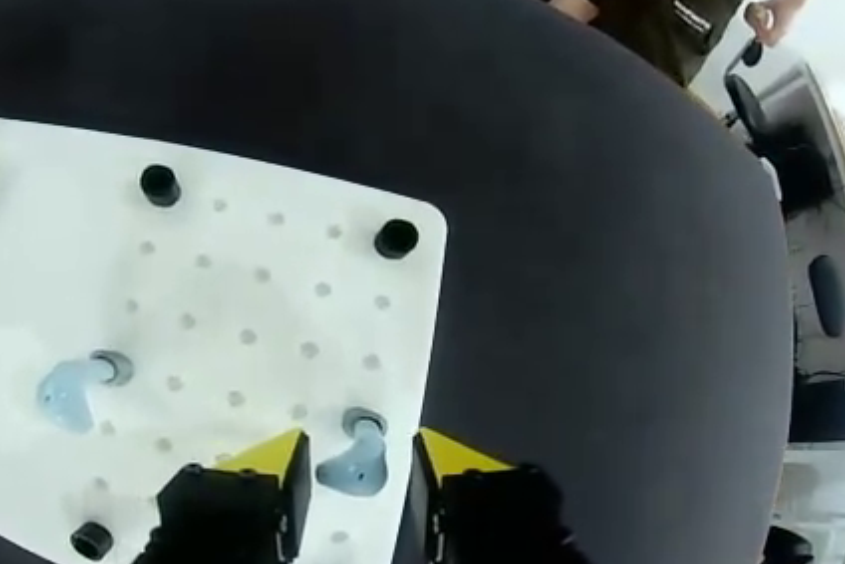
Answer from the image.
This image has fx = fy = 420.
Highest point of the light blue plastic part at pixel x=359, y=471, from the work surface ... 38 mm.
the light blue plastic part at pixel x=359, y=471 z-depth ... 96 mm.
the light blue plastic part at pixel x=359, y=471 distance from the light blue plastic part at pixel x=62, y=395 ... 79 mm.
